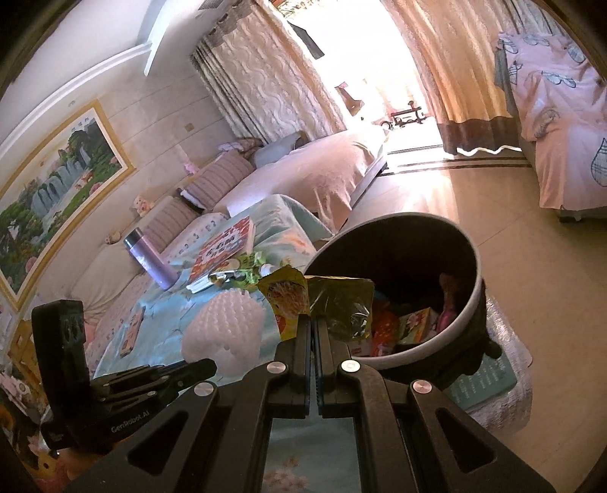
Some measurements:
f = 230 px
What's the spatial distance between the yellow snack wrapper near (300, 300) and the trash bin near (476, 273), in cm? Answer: I get 15.0 centimeters.
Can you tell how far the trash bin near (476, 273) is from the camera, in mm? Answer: Depth: 160 millimeters.
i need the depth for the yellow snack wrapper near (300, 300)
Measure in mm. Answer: 128 millimeters or so.
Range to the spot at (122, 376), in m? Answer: The camera is 0.141 meters from the spot at (122, 376).
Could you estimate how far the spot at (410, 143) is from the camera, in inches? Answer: Maybe 74.4 inches.
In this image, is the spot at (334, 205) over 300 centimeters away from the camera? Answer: No.
